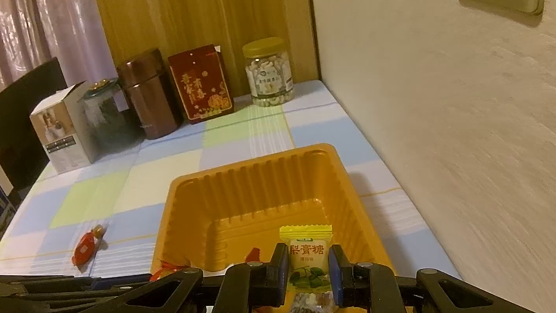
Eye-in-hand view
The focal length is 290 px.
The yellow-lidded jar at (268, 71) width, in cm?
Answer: Looks like 9.5 centimeters.
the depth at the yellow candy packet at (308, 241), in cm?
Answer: About 14.3 centimeters from the camera.
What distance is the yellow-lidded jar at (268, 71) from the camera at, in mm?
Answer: Looks like 589 millimeters.
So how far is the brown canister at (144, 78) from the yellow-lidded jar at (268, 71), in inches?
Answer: About 10.9 inches, straight-line.
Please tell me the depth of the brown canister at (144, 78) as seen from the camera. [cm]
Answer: Around 53.8 centimeters.
